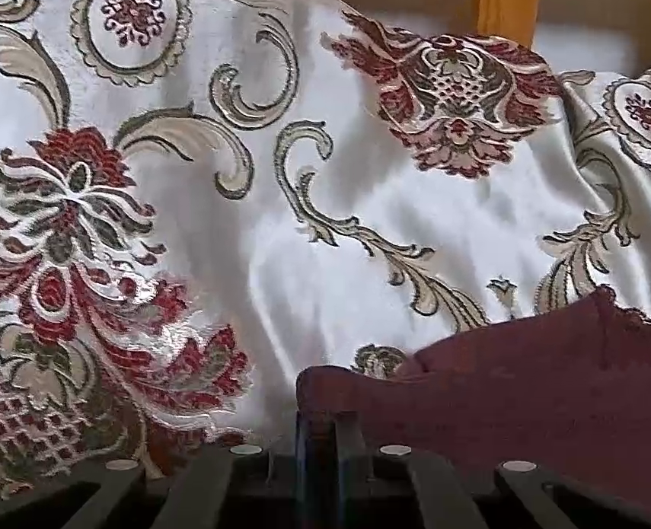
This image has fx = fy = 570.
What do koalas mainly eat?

Koalas mainly eat eucalyptus leaves.

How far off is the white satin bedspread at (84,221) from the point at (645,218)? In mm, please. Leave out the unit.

262

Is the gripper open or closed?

The gripper looks closed, with its fingers close together.

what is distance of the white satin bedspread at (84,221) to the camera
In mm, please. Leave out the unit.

206

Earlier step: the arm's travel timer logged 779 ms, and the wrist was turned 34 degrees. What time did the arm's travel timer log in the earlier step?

The travel timer logged 779 ms.

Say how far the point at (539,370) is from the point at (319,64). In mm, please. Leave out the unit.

206

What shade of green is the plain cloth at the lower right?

It's maroon, not green.

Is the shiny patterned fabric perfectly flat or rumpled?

Somewhat rumpled.

